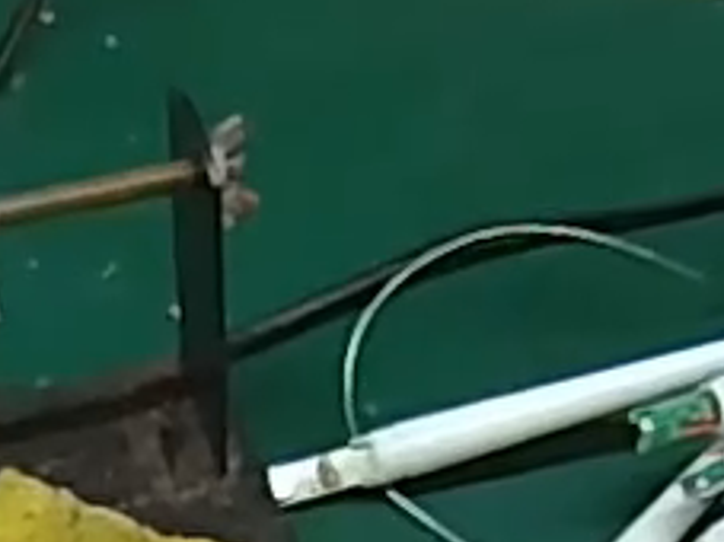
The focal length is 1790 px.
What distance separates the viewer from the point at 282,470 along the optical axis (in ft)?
1.22

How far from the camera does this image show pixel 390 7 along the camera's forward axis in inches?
19.35

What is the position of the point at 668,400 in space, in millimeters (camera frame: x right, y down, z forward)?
(62, 26, 361)

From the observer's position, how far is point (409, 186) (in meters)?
0.44

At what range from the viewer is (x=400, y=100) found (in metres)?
0.47

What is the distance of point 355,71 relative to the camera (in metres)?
0.47

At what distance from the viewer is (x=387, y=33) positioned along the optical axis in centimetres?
48.4

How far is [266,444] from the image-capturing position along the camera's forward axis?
376mm

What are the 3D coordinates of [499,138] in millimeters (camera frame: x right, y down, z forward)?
(35, -33, 455)

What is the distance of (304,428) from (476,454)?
0.04 metres

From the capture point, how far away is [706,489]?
347mm

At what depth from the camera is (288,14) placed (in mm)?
488

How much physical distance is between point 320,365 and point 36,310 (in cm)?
6.9

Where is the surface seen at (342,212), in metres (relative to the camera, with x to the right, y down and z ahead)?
(-0.005, -0.014, 0.434)
